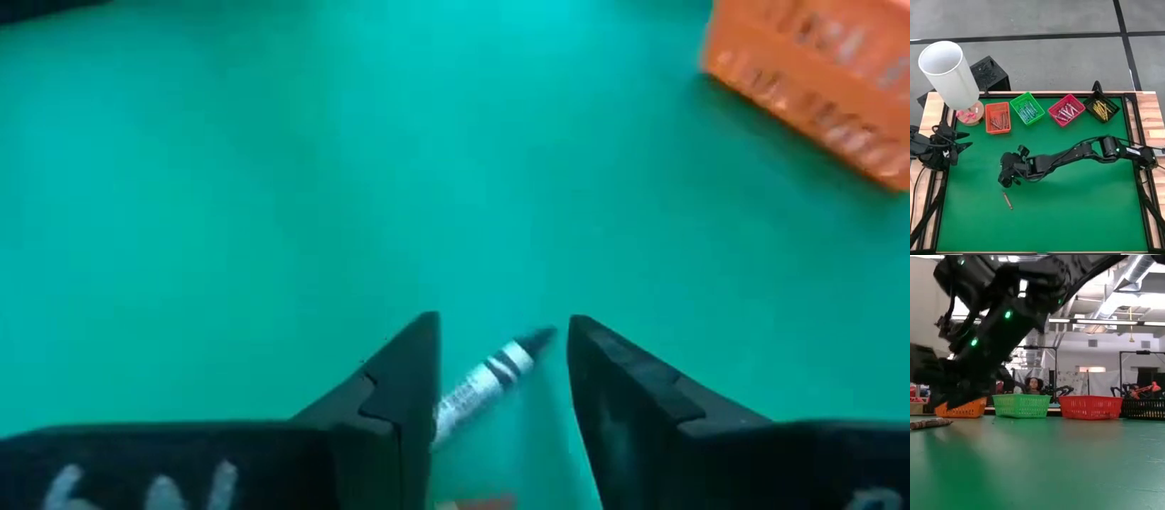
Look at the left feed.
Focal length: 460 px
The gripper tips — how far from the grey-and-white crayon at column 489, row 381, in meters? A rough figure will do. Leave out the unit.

0.02

